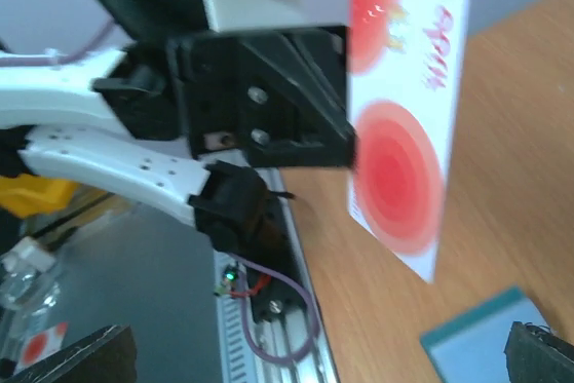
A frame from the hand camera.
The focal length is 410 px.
Would you need to add to the red tint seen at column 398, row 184's x-coordinate to reach the centre's x? Return JSON. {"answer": "no"}
Turning the picture 90 degrees clockwise into portrait, which half would hold the red tint, the top or bottom? Return JSON. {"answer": "bottom"}
Using top-left origin pixel coordinates, which of the card seen at column 408, row 32 or the red tint has the minimum vertical coordinate? Return JSON. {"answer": "the card"}
